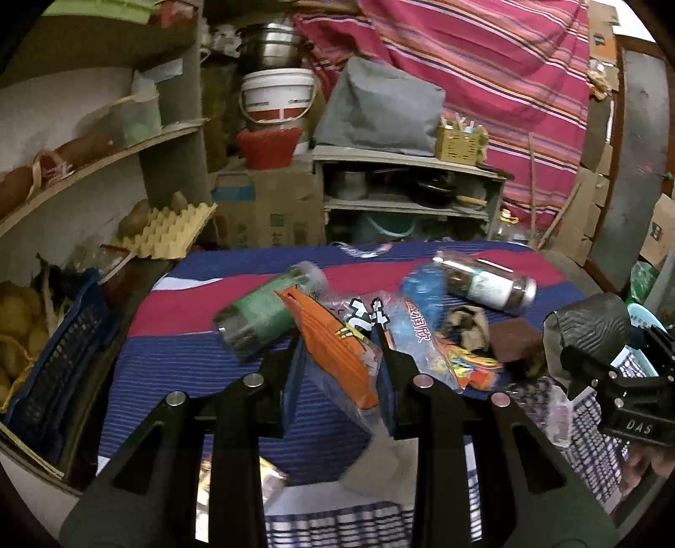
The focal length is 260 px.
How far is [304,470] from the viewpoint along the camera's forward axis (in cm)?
16.2

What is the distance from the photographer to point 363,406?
0.100 meters

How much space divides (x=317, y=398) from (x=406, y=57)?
133.4cm

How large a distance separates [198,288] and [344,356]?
28.8 centimetres

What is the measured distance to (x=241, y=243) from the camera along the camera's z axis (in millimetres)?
861

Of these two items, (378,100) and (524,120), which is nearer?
(378,100)

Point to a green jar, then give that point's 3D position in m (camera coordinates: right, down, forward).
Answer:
[261,312], at (-0.074, 0.042, 0.244)

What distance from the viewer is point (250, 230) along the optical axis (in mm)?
833

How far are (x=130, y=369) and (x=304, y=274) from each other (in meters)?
0.244

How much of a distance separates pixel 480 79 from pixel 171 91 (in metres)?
1.345

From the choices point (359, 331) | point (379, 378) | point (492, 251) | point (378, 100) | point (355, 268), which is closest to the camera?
point (379, 378)

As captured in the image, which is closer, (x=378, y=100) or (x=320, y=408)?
(x=320, y=408)

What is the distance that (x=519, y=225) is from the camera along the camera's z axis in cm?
133.7

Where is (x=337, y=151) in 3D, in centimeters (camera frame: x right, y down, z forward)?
(-0.1, -43.4, 89.5)

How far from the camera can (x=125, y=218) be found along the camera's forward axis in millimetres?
547

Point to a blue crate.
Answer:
(55, 358)

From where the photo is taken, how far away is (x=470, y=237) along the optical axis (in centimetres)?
111.4

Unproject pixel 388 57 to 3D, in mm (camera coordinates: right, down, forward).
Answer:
(233, -971, 887)

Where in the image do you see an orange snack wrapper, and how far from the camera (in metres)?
(338,337), 0.111 metres

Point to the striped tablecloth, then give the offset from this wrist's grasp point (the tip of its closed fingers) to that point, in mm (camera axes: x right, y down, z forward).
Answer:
(168, 371), offset (-183, 77, 94)

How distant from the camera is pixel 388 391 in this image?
3.06 inches
